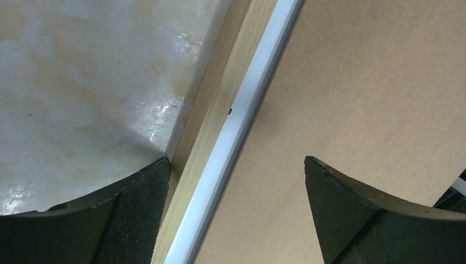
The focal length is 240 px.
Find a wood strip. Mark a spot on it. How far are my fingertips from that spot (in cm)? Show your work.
Where the fingertips would meet: at (236, 163), depth ≈ 14.9 cm
Wood strip: at (249, 13), depth ≈ 11.7 cm
Forward = object depth - fingertip depth = 11.7 - 14.9 = -3.2 cm
Right of the fingertips ≈ 0.6 cm
Down from the fingertips ≈ -7.8 cm
Total distance = √(forward² + right² + down²) = √((-3.2)² + 0.6² + (-7.8)²) = 8.5 cm
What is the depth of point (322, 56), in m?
0.160
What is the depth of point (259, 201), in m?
0.196
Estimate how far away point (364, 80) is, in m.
0.185
